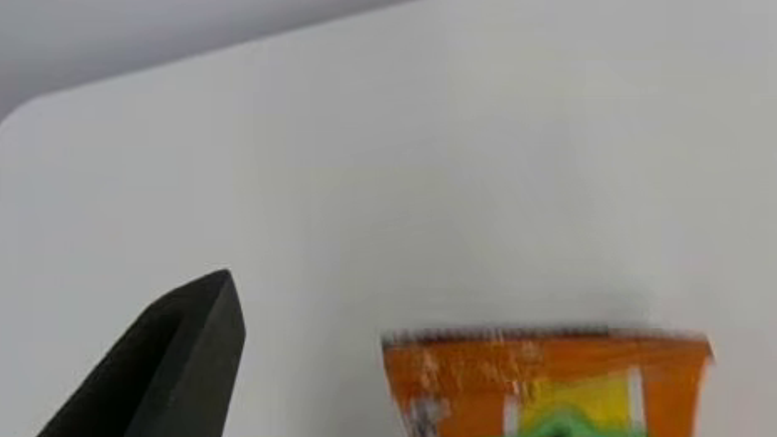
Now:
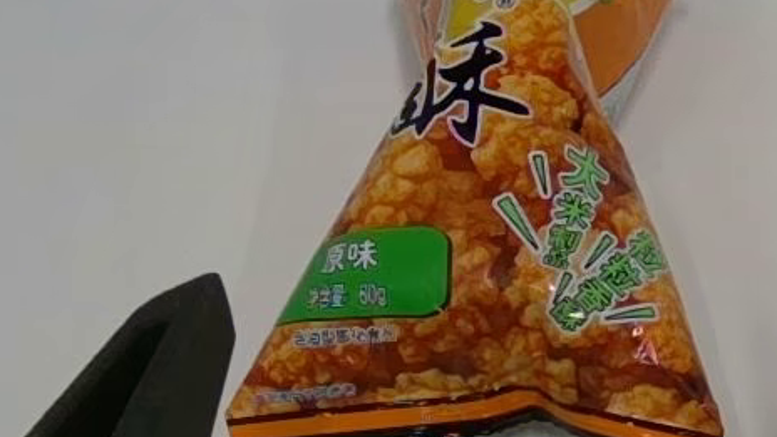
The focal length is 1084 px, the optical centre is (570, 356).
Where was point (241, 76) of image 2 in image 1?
out of view
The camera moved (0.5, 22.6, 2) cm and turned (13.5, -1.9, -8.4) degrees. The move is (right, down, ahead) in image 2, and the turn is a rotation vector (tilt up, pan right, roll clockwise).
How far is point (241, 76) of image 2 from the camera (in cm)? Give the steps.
Match in image 1: out of view, so can't triangulate
Estimated depth ≈ 37.6 cm
